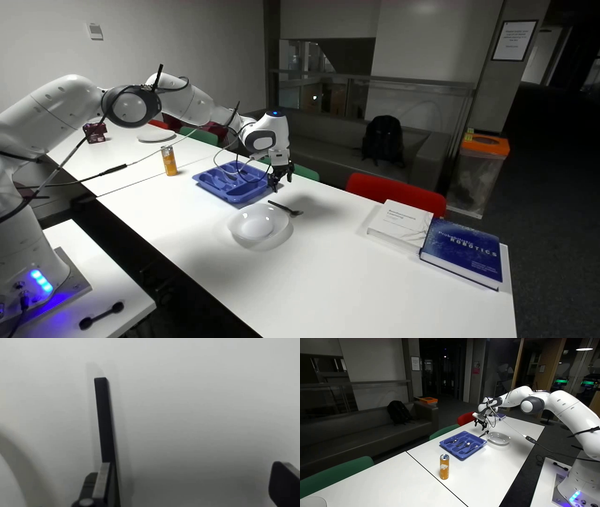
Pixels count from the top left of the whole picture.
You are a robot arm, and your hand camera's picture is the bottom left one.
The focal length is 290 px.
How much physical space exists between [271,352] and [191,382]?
0.221 feet

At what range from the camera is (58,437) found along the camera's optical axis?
0.693 ft

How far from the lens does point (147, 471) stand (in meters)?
0.233

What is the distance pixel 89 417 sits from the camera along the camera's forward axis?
0.213 metres

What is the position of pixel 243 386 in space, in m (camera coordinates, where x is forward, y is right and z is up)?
(0.233, 0.073, 0.028)

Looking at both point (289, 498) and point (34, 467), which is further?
point (34, 467)

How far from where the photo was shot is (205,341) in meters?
0.218

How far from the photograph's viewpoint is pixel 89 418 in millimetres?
213

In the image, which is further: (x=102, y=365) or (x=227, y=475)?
(x=227, y=475)

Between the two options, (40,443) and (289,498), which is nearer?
(289,498)

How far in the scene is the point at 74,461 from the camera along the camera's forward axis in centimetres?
21.8

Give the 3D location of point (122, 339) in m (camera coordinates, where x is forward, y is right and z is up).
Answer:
(0.205, -0.020, 0.058)

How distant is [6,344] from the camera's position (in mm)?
190

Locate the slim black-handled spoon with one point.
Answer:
(104, 420)

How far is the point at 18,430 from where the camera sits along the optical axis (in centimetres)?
20.4

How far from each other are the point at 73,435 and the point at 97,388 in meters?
0.040

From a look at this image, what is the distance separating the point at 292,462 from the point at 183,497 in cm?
10.2

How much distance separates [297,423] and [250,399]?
50 millimetres
